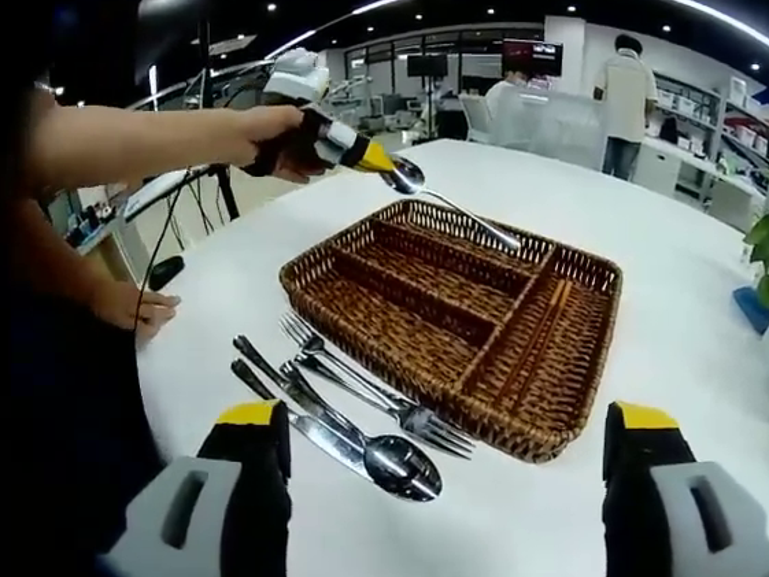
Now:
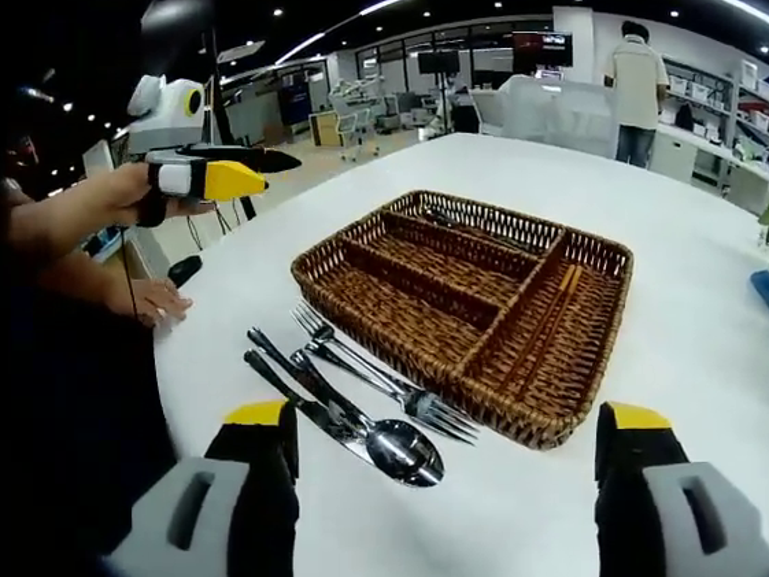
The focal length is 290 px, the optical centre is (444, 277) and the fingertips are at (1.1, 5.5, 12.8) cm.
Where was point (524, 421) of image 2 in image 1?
[522, 437]
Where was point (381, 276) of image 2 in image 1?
[371, 286]
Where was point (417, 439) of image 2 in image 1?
[412, 452]
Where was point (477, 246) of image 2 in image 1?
[469, 259]
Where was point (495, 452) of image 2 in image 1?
[490, 466]
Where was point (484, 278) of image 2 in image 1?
[475, 292]
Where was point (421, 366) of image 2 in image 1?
[418, 383]
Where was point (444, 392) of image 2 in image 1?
[440, 408]
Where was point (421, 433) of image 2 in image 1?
[417, 447]
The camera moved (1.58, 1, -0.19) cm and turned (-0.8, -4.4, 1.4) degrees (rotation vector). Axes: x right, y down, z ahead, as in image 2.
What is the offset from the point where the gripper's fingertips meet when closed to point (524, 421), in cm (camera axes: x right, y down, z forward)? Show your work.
Same point in image 1: (522, 437)
Lens distortion: too large to triangulate
Estimated depth ≈ 17.3 cm
Right of the camera ≈ 5.4 cm
Down from the camera ≈ 9.7 cm
From the fingertips = (right, down, depth) - fingertips = (5.4, 9.7, 17.3) - (1.1, 5.5, 12.8) = (4.3, 4.2, 4.5) cm
Between the fingers? no
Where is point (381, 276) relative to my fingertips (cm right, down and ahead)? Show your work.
Same point in image 1: (371, 286)
Lens distortion: small
With the camera's turn undone = (371, 286) rotated by (0.8, 4.4, -1.4) degrees = (394, 283)
Shift in x = 394 - 381 = 13 px
Pixels from centre = 394 - 444 = -50 px
Depth = (focal length · move right - pixels from centre · move ahead) / shift = (290 · 1.58 - (-50) · (-0.19)) / 13 = (458.2 - 9.5) / 13 = 448.7 / 13 = 34.5 cm
Right of the camera ≈ -7.7 cm
Down from the camera ≈ -0.2 cm
From the fingertips = (right, down, depth) - fingertips = (-7.7, -0.2, 34.5) - (1.1, 5.5, 12.8) = (-8.8, -5.7, 21.7) cm
Between the fingers? no
